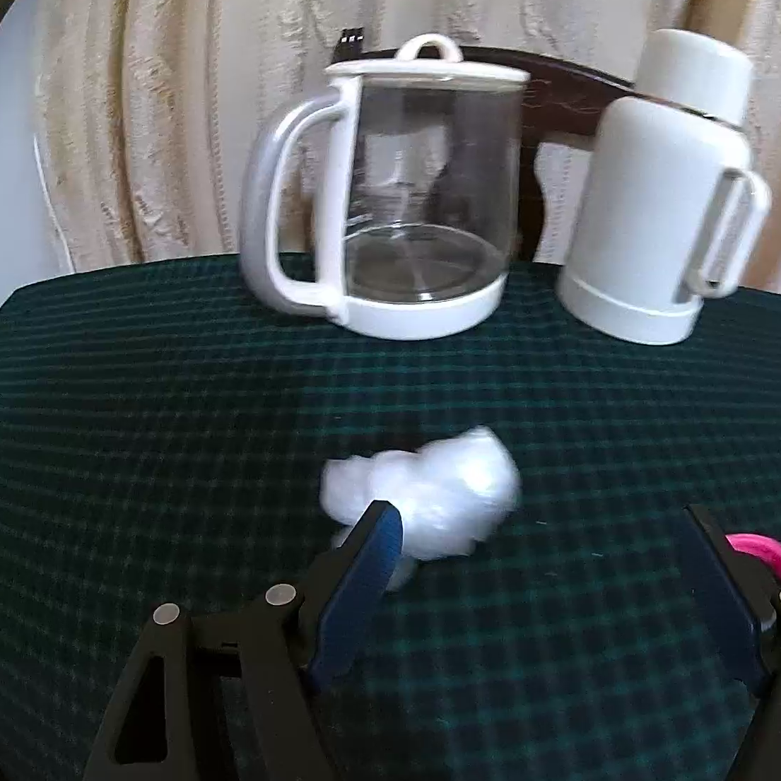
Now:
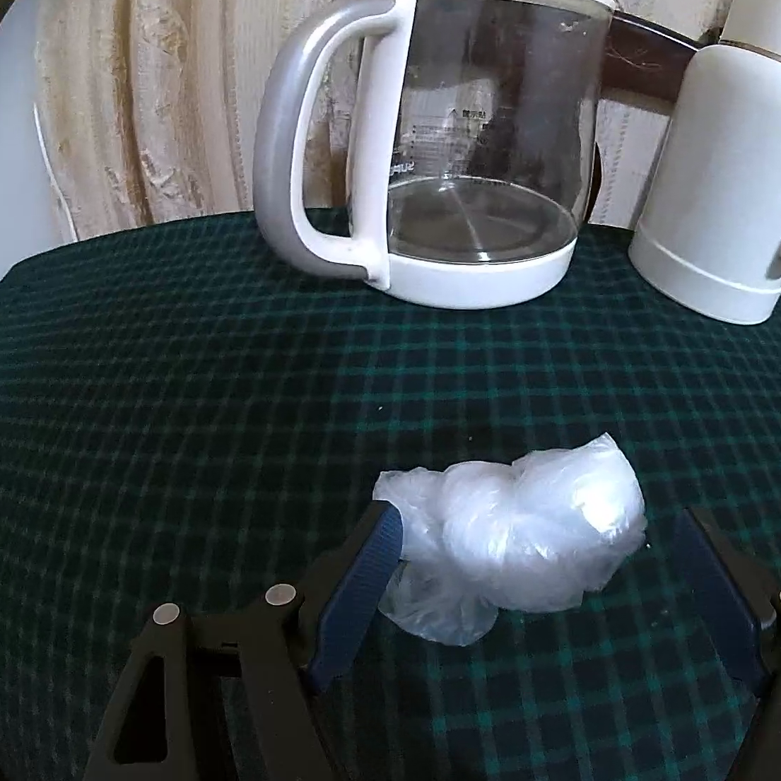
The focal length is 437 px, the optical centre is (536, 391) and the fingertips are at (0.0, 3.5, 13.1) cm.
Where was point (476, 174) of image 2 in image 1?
[422, 221]
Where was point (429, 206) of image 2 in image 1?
[381, 253]
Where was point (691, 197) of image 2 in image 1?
[603, 235]
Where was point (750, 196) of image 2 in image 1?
[651, 232]
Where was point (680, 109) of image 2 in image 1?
[596, 157]
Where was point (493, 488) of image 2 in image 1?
[404, 465]
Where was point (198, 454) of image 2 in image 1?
[194, 454]
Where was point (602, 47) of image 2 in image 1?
[517, 116]
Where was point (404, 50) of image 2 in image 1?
[352, 132]
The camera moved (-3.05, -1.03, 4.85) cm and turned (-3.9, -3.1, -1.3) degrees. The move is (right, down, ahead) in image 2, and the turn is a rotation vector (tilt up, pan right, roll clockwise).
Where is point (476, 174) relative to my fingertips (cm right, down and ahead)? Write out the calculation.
Match in image 1: (422, 221)
Lens distortion: too large to triangulate
Depth ≈ 19.8 cm
Right of the camera ≈ -3.0 cm
Down from the camera ≈ -10.9 cm
Offset = (right, down, depth) − fingertips = (-3.0, -10.9, 19.8) − (0.0, 3.5, 13.1) = (-3.0, -14.4, 6.7) cm
If I closed now, would that point be between the fingertips? no
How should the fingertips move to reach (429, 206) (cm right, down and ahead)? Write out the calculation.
Match in image 1: (381, 253)
Lens distortion: too large to triangulate
Depth ≈ 20.1 cm
Right of the camera ≈ -5.4 cm
Down from the camera ≈ -9.3 cm
Offset = (right, down, depth) − fingertips = (-5.4, -9.3, 20.1) − (0.0, 3.5, 13.1) = (-5.4, -12.8, 7.0) cm
If I closed now, would that point be between the fingertips? no
